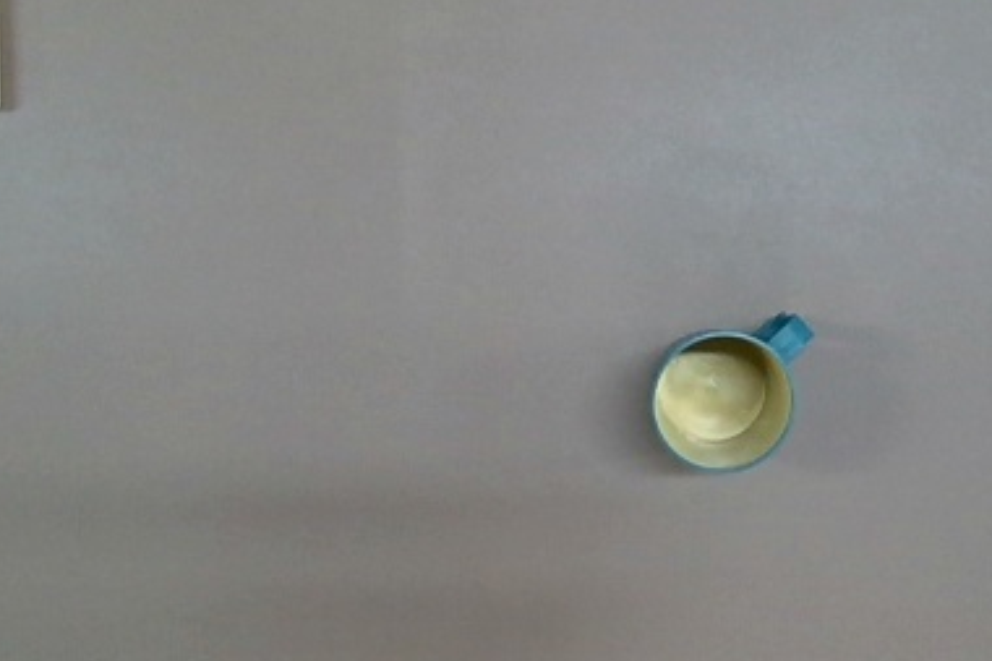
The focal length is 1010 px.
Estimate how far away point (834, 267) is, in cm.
65.1
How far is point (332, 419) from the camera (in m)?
0.673
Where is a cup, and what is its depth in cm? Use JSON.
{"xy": [721, 403], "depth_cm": 65.8}
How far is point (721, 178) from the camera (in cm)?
64.5
